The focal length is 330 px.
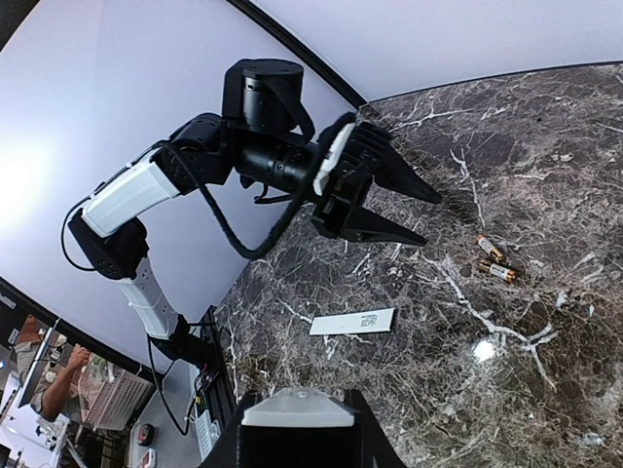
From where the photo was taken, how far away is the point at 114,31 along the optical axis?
66.4 centimetres

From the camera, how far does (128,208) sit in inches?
15.00

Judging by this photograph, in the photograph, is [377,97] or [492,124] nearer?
[492,124]

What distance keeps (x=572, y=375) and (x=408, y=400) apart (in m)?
0.159

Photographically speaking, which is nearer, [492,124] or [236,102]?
[236,102]

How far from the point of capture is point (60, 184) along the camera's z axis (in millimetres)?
695

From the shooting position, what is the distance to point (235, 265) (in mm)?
898

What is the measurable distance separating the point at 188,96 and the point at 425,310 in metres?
0.750

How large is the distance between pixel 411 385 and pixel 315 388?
14.6 cm

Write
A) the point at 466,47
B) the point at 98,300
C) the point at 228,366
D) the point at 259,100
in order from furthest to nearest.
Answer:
the point at 98,300 → the point at 228,366 → the point at 466,47 → the point at 259,100

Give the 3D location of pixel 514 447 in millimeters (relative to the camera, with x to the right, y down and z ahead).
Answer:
(162, 162, 184)

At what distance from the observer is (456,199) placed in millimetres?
397

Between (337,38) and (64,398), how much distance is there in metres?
1.394

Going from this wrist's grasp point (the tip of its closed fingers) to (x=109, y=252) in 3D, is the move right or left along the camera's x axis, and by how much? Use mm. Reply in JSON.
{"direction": "left", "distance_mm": 278}

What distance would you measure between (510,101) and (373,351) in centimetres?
39.8

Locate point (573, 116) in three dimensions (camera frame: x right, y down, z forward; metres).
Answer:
(0.323, -0.141, 0.288)

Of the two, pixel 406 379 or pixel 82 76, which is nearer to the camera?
pixel 406 379

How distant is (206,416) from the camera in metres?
0.565

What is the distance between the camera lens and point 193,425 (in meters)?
0.583

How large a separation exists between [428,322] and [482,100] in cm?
36.5

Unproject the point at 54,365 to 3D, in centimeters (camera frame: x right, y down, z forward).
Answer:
(-85.1, 44.5, 86.6)

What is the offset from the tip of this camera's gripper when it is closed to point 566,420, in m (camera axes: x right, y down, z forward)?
(0.192, 0.083, 0.070)

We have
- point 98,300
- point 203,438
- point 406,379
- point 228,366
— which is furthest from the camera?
point 98,300

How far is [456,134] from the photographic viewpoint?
46.6 cm

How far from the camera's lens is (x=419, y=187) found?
0.293m

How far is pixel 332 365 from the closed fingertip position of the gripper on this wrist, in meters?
0.334

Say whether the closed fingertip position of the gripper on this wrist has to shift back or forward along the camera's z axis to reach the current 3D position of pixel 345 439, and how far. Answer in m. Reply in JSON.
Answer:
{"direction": "back", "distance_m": 0.041}
